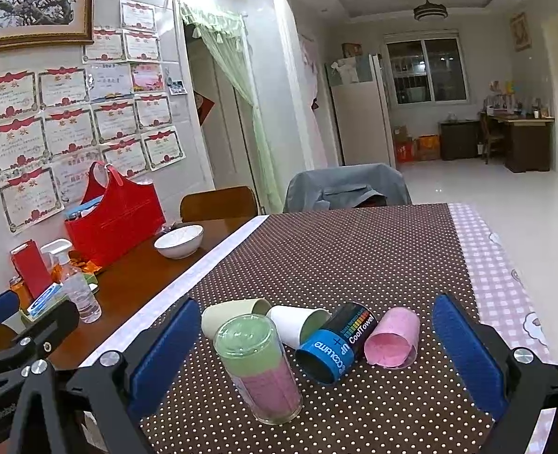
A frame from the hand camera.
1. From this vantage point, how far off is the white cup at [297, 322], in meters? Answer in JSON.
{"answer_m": 0.375}
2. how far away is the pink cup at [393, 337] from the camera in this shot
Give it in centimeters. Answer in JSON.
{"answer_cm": 31.4}
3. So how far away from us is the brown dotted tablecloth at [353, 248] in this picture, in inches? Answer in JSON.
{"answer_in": 26.0}
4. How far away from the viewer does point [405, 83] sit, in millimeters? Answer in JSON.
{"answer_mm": 4176}
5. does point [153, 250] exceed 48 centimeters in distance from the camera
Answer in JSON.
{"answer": true}
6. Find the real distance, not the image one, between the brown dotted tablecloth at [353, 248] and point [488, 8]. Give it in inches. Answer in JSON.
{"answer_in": 192.1}
